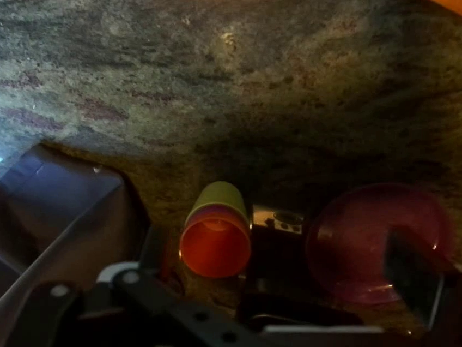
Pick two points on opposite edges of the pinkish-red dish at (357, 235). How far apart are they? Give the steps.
Real size ~ 18.7 cm
Edges: (320, 286), (433, 195)
Size in pixels = sqrt((433 - 320)**2 + (286 - 195)**2) = 145 px
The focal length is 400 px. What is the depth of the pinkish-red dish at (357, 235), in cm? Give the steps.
Depth = focal length * real size / size in pixels = 400 * 18.7 / 145 = 51.6 cm
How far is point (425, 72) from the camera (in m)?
0.445
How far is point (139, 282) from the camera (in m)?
0.113
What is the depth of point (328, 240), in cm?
54.6
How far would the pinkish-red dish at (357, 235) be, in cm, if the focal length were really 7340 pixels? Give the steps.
Depth = focal length * real size / size in pixels = 7340 * 18.7 / 145 = 946.6 cm
